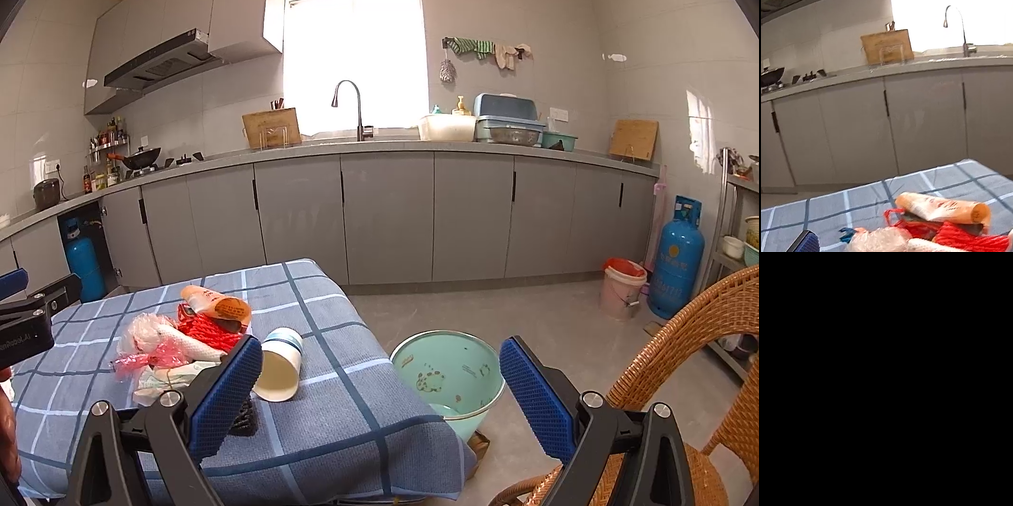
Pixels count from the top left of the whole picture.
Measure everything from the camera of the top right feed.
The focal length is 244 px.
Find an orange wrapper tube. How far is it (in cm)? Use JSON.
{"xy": [941, 210], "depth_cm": 39.1}
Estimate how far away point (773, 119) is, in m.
1.464
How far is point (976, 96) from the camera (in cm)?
126.1
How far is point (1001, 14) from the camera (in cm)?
150.7
